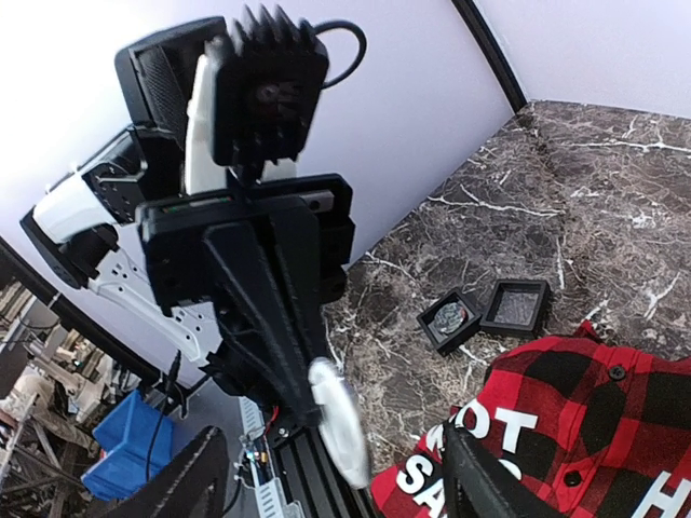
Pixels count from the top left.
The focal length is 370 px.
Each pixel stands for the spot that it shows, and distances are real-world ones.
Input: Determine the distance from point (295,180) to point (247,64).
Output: about 8.0 cm
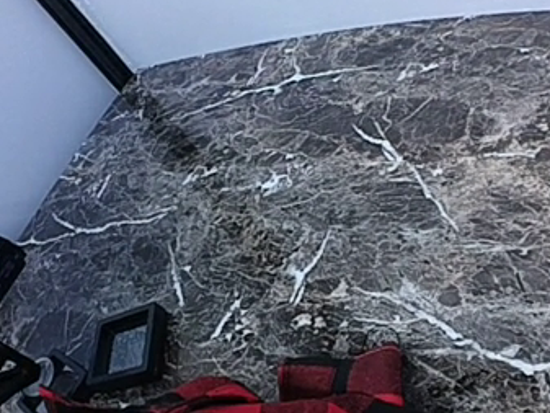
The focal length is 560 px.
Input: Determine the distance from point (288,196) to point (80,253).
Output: about 26.5 cm
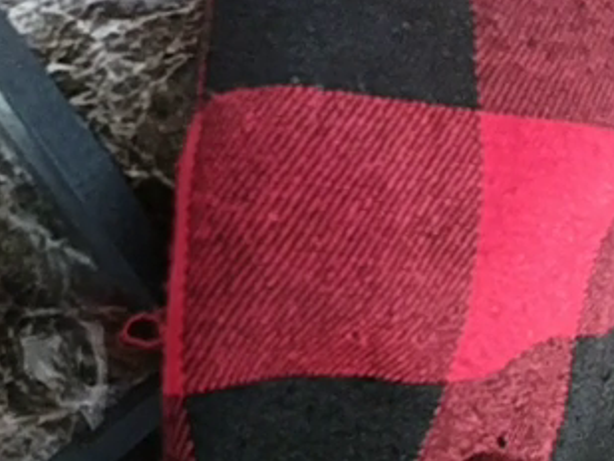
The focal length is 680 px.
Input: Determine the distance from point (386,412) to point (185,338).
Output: about 2.8 cm
